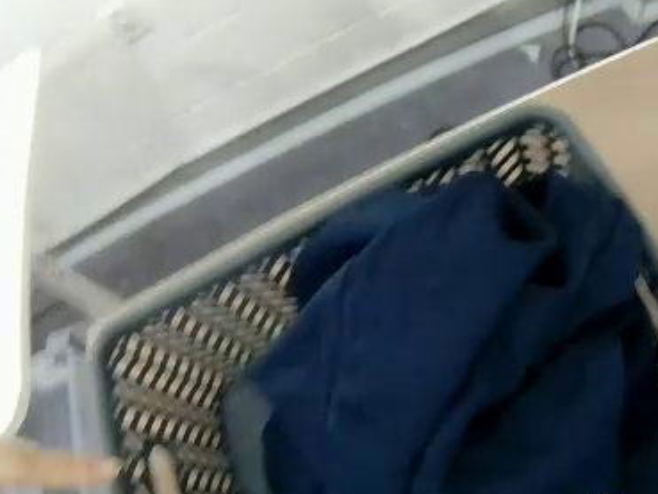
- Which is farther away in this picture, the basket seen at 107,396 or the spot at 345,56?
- Probably the spot at 345,56.
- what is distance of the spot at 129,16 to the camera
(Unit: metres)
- Close to 1.38 m.
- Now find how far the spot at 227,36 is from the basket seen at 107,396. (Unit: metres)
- About 1.29 m, straight-line.
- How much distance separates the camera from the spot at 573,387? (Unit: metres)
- About 0.22 m.
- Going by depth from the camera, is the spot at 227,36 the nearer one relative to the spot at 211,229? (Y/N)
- Y.
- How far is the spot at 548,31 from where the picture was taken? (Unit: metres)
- It's 1.59 m away.
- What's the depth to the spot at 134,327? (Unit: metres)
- Maybe 0.37 m.
